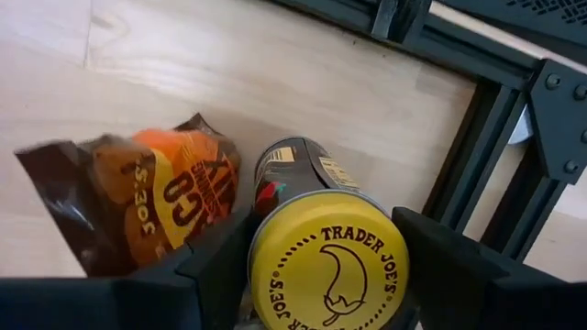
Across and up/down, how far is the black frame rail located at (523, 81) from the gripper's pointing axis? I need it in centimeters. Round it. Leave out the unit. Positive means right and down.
[12, -4]
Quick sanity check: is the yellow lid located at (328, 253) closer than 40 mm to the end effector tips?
yes
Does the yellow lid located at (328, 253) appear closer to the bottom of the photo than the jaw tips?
yes
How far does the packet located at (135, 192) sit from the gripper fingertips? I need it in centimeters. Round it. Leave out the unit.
6
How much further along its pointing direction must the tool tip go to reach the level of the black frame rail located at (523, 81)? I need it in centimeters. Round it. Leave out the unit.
8
